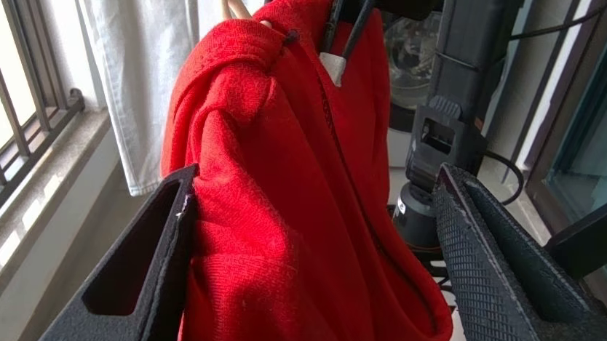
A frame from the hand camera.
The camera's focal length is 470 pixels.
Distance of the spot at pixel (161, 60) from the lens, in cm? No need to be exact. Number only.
86

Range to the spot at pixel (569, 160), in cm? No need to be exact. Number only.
175

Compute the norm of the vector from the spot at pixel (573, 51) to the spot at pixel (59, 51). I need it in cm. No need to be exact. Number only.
160

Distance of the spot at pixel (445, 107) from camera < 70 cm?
Yep.

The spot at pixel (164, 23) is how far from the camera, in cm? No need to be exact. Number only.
84

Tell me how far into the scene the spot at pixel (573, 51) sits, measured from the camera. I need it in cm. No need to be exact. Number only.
153

